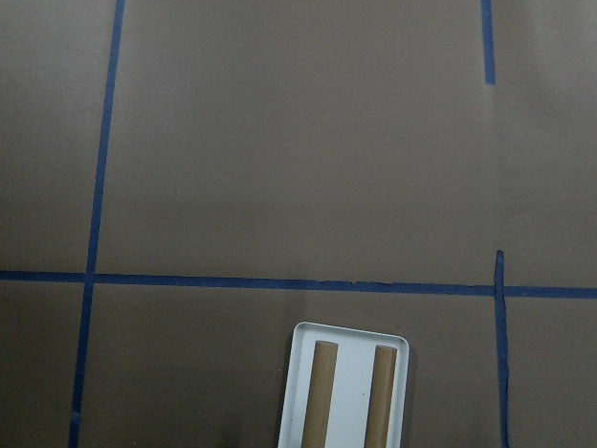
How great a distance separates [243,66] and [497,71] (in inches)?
10.33

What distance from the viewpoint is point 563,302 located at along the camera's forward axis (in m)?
0.404

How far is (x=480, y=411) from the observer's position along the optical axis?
0.395 metres

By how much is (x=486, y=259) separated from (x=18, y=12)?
0.589 meters

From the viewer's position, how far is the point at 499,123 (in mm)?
439

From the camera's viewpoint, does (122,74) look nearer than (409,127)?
No

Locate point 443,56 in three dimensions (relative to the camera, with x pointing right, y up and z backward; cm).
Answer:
(14.9, 17.3, -45.8)

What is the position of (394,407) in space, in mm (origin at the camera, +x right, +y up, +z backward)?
(87, -166, -401)

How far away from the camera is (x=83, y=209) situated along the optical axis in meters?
0.470

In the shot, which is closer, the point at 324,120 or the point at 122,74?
the point at 324,120

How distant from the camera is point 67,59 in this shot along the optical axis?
1.656 ft

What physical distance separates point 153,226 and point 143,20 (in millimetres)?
237

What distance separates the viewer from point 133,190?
468 mm

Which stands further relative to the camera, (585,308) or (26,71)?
(26,71)

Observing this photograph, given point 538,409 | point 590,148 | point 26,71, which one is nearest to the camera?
point 538,409

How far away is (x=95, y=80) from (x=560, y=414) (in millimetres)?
571

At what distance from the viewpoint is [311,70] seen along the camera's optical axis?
0.471 m

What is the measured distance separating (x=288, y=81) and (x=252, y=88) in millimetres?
39

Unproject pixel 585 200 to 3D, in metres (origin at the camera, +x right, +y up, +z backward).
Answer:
(0.270, 0.022, -0.417)

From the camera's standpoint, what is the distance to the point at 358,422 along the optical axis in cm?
40.3

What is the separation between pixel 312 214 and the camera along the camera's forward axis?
44.3 cm

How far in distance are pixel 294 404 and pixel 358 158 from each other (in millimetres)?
245

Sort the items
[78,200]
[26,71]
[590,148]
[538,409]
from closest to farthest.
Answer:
[538,409], [590,148], [78,200], [26,71]
